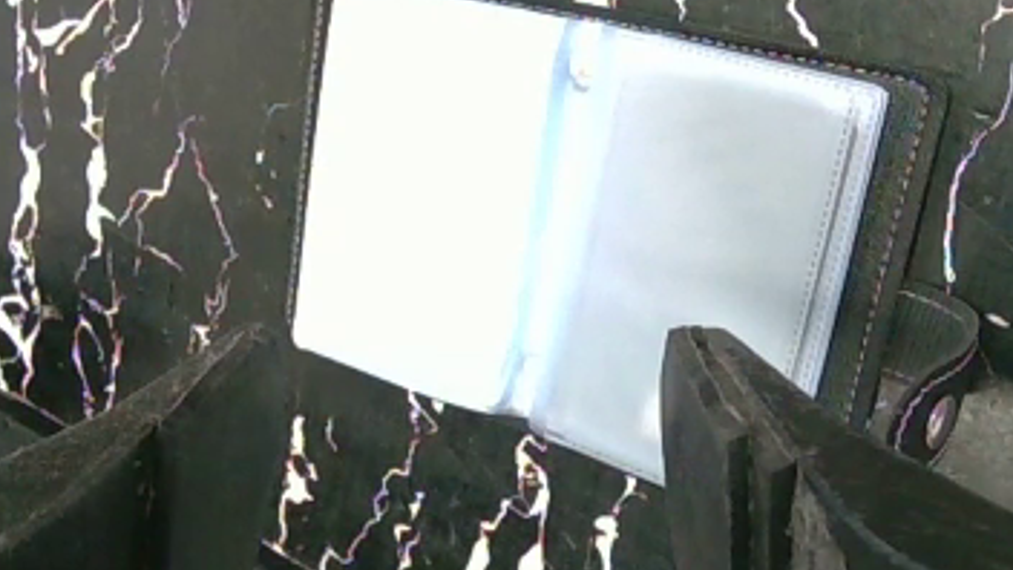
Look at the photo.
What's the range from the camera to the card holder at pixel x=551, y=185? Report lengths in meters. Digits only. 0.262
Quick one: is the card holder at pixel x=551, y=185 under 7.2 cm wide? no
